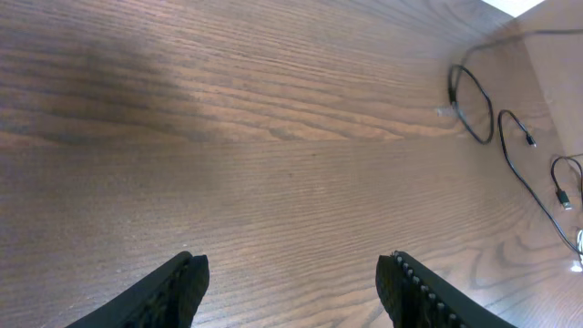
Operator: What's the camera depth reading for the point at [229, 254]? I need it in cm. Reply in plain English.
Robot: 24.2 cm or so.
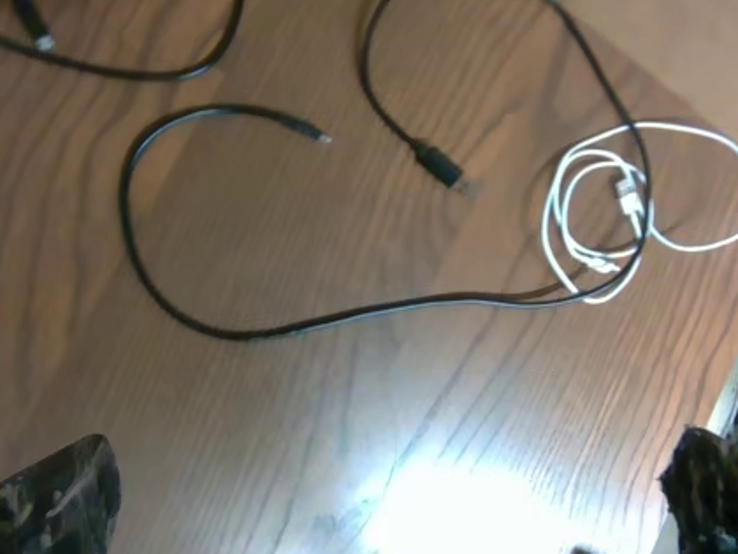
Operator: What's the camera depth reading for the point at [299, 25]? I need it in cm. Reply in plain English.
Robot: 36.3 cm or so.
